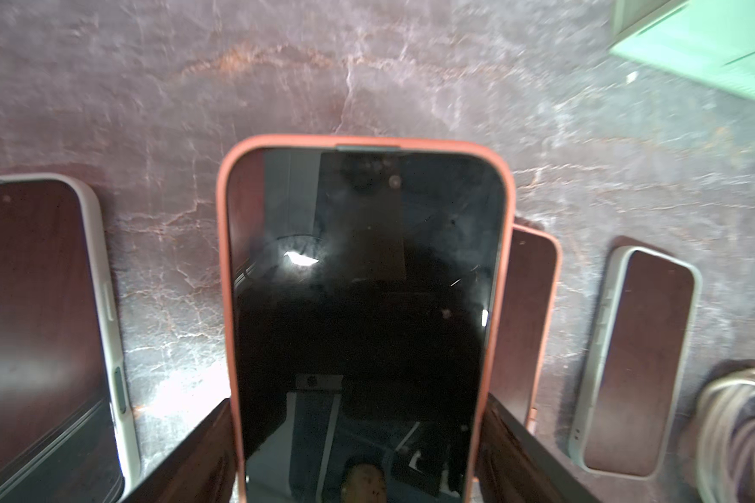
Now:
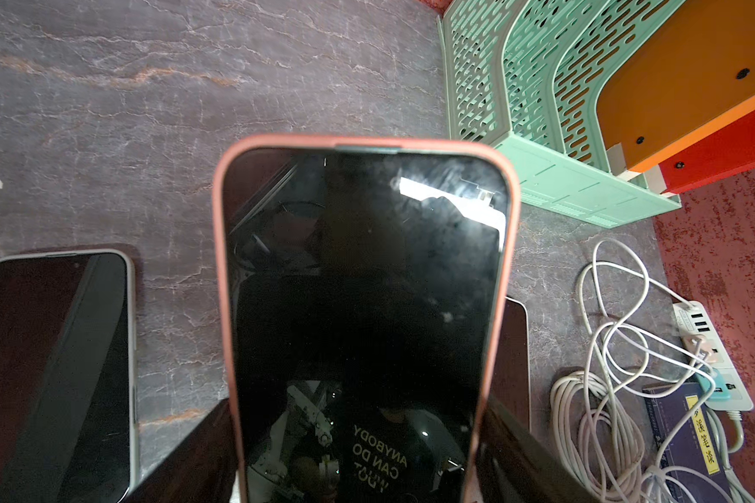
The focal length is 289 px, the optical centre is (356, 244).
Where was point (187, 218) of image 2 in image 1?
[169, 123]
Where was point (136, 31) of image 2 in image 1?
out of view
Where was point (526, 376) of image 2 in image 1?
[676, 370]
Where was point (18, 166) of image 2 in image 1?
out of view
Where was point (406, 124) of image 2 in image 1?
out of view
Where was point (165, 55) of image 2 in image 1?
out of view
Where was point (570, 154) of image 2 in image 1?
out of view
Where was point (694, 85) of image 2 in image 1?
out of view
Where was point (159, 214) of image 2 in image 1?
[127, 115]
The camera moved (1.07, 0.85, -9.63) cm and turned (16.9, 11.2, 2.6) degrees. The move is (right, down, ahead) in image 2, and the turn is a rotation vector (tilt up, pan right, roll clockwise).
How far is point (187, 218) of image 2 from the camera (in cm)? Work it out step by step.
Same point in image 1: (169, 123)
Lens distortion: small
Corrected for the turn = (169, 123) rotated by (-16.9, -11.2, -2.6) degrees = (92, 214)
Disparity in x = 92 − 187 = -95 px
Pixels from centre = 92 − 356 = -264 px
Depth = (focal length × move right − pixels from centre × move ahead) ÷ disparity = (289 × 1.07 − (-264) × (-9.63)) ÷ (-95) = (309.23 − 2542.32) ÷ (-95) = -2233.09 ÷ (-95) = 23.5 cm
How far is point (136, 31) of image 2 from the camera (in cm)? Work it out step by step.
Same point in image 1: out of view, so can't triangulate
Estimated depth ≈ 25.7 cm
